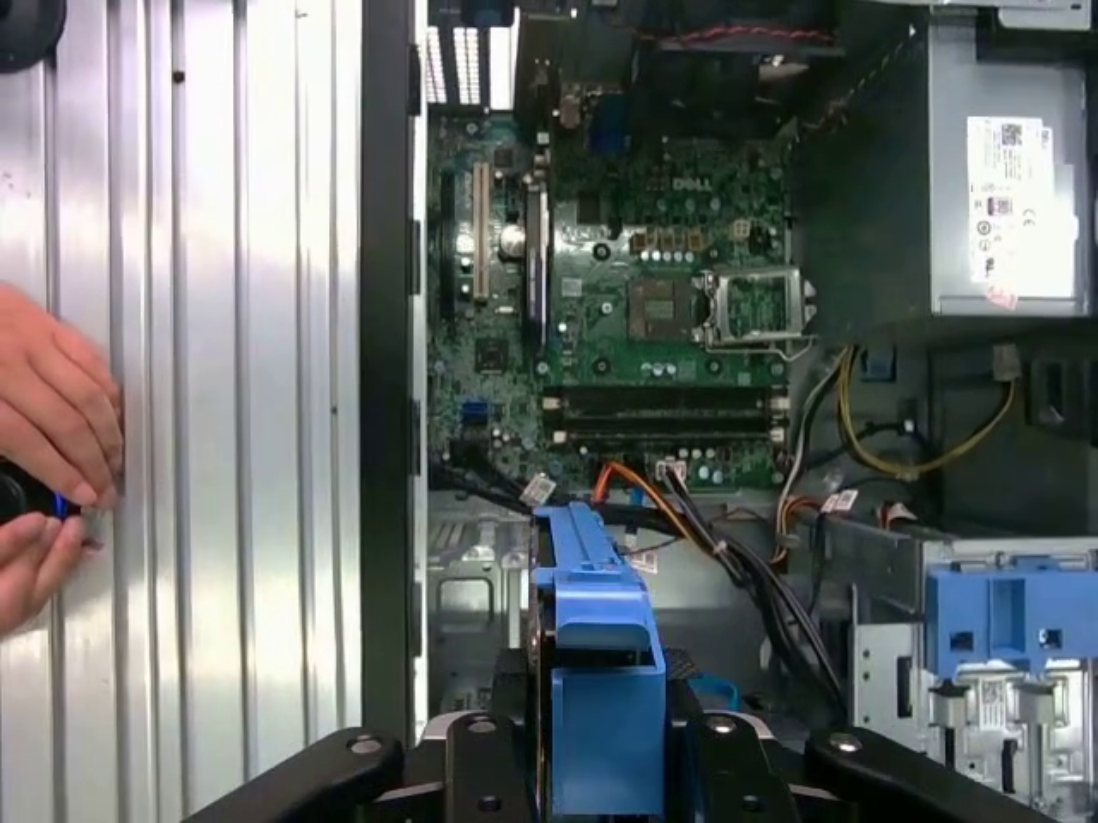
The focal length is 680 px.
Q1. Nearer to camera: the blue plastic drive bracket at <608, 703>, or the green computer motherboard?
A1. blue plastic drive bracket

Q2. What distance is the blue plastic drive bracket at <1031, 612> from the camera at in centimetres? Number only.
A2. 30.4

